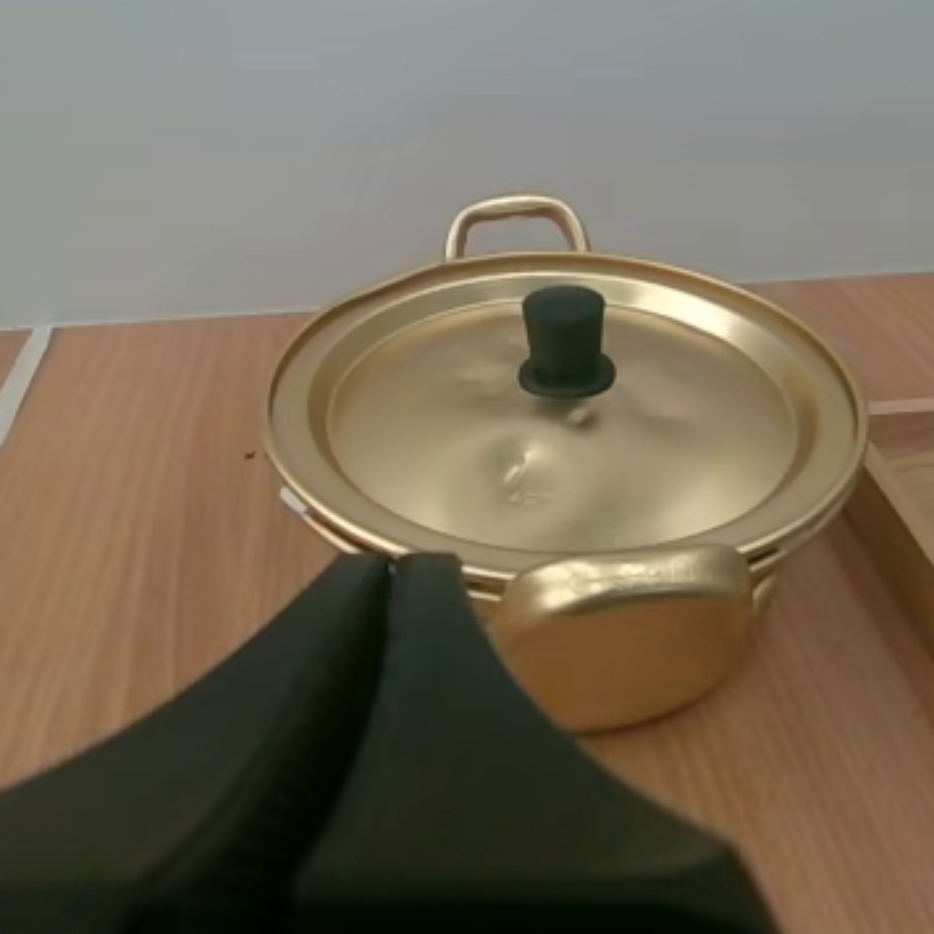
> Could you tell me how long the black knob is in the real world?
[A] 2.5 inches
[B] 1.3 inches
B
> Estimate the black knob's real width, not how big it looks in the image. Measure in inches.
0.8 inches
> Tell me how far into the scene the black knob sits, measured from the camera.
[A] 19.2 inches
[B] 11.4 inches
B
